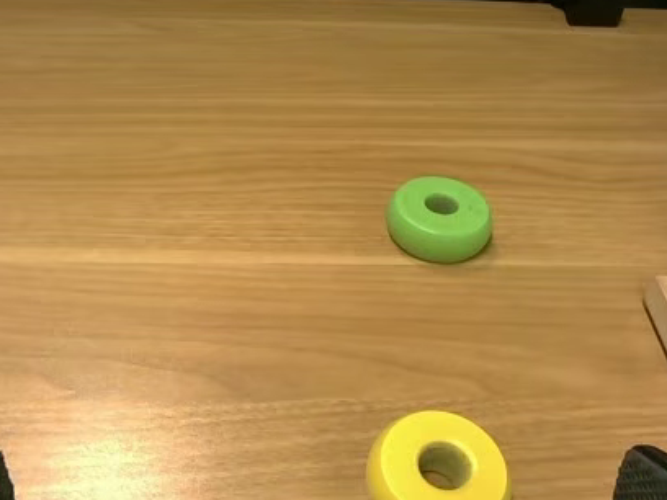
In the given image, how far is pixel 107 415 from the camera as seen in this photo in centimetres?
23.7

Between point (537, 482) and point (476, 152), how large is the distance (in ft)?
0.719

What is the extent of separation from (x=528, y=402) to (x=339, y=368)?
7.8 cm

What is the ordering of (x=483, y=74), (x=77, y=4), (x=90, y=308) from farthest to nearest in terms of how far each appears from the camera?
1. (x=77, y=4)
2. (x=483, y=74)
3. (x=90, y=308)

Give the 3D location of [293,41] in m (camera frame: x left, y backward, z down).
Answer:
(0.032, -0.498, -0.161)

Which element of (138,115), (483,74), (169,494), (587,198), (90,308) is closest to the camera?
(169,494)

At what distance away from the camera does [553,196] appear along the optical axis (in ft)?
1.208

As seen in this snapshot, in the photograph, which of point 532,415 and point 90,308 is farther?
point 90,308

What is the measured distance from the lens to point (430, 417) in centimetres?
22.6

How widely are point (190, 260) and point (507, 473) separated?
17.1 centimetres

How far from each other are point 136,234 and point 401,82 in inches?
9.16

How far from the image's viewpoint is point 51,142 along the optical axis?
14.60 inches

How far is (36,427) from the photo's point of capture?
0.231 metres

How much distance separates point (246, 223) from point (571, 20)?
0.388 meters

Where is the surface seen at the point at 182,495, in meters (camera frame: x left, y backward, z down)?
(0.052, -0.216, 0.085)

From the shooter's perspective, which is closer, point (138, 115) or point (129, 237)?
point (129, 237)

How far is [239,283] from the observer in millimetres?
297

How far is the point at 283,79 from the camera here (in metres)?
0.450

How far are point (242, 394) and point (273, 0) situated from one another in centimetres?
40.9

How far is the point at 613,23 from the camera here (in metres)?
0.565

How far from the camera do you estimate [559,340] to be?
0.936 ft

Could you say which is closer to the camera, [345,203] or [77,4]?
[345,203]

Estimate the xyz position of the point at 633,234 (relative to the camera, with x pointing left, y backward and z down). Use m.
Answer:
(-0.160, -0.347, -0.008)
